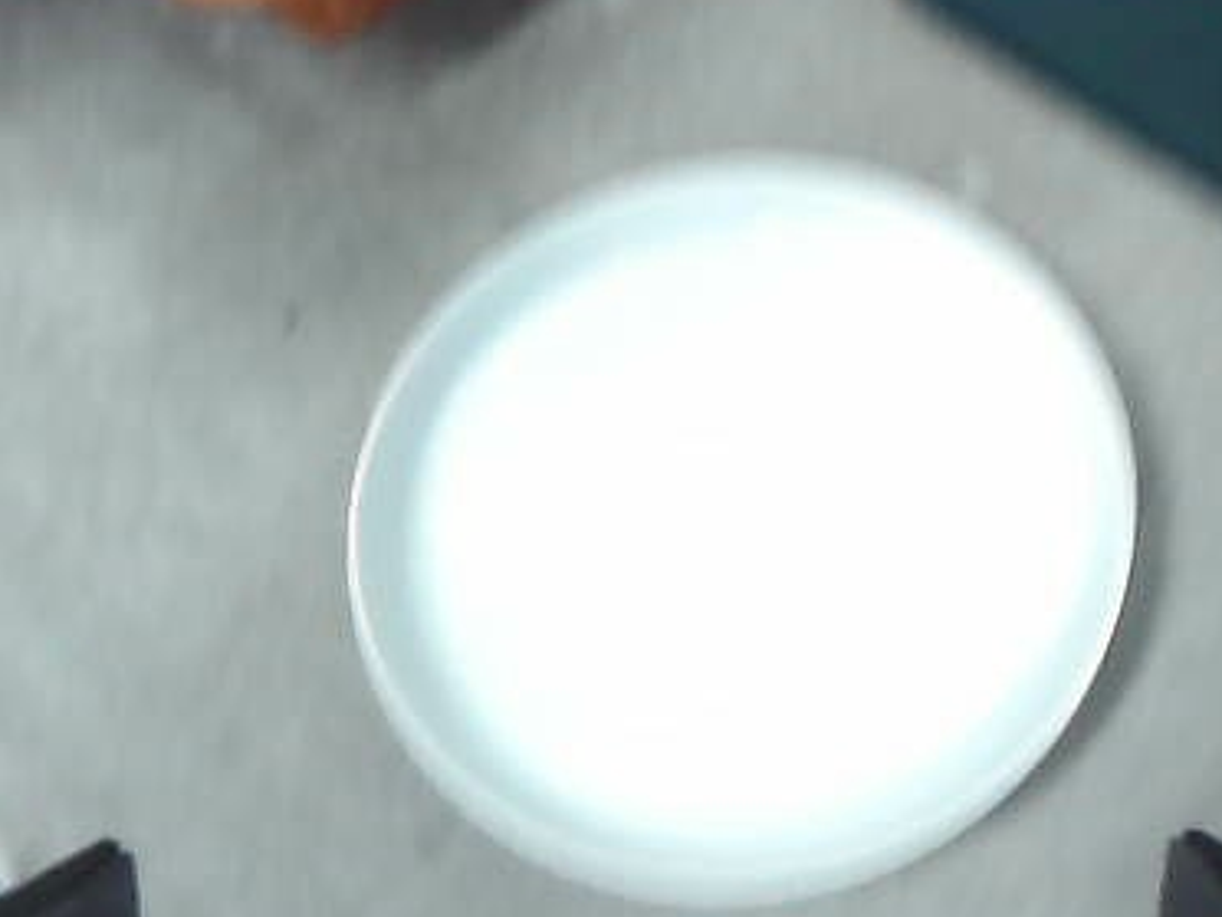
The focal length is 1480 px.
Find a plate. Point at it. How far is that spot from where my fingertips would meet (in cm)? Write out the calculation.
Where the fingertips would meet: pixel (662, 884), depth: about 12.3 cm
Plate: pixel (744, 514), depth: about 36.4 cm
Ahead = object depth - fingertip depth = 36.4 - 12.3 = 24.1 cm
Right of the fingertips: about 2.2 cm
Down from the fingertips: about -3.3 cm
Distance = sqrt(ahead^2 + right^2 + down^2) = sqrt(24.1^2 + 2.2^2 + (-3.3)^2) = 24.4 cm
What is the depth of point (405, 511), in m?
0.373
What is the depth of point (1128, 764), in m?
0.331
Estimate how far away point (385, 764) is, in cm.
36.1
